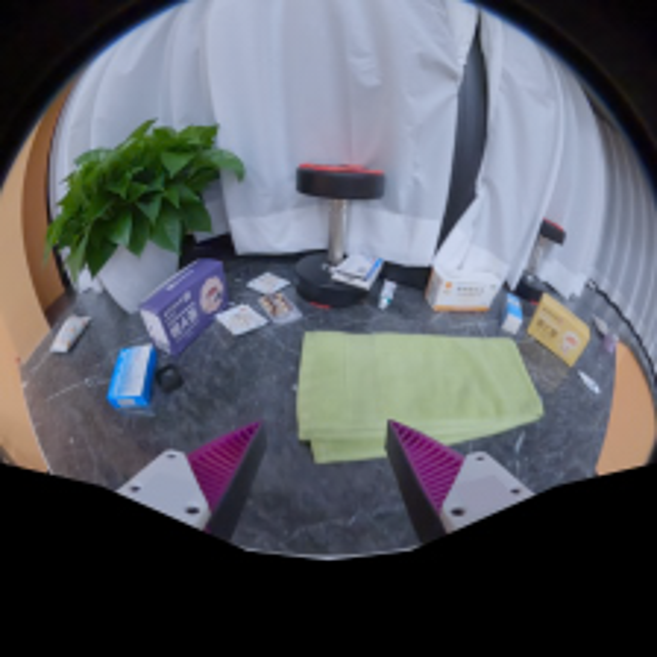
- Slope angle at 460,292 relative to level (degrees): 88
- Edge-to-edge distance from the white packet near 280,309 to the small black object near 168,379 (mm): 199
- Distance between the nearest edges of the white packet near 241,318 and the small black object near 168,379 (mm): 124
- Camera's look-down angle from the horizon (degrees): 40
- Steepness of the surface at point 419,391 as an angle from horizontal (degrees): 2
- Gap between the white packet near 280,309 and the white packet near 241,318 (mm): 19
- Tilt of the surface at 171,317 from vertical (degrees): 3
